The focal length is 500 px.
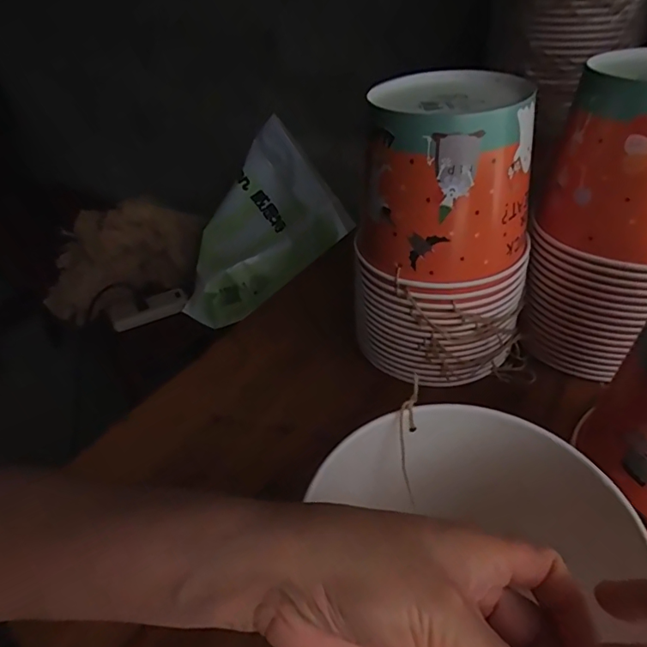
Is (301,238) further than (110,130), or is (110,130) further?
(110,130)

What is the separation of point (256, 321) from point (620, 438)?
1.314 ft

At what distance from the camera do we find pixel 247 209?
2.951 feet

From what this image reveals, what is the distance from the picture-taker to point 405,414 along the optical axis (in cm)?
29.0

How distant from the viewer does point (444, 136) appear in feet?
1.13

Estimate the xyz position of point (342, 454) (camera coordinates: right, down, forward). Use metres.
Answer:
(0.011, 0.073, 0.276)

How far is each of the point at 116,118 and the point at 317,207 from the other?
1.825ft

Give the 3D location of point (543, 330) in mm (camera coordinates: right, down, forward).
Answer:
(211, 7, 476)

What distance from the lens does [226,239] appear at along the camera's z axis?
0.92m

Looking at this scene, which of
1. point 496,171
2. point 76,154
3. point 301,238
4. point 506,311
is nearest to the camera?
point 496,171

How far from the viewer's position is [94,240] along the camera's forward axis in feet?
3.18

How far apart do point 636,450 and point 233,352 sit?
1.255 feet

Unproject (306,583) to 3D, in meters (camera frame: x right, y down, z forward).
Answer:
(-0.006, 0.089, 0.171)

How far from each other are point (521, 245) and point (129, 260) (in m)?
0.80

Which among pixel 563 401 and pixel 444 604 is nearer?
pixel 444 604

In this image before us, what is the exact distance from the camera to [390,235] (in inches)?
16.08

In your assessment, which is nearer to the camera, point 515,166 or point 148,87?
point 515,166

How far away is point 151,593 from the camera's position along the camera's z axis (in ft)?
0.64

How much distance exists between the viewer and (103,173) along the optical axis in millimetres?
1328

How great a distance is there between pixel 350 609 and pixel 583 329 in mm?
379

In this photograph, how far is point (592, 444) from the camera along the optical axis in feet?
1.15

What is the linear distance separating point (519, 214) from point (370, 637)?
0.33 metres

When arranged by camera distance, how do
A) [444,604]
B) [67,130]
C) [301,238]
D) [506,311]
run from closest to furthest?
[444,604] → [506,311] → [301,238] → [67,130]
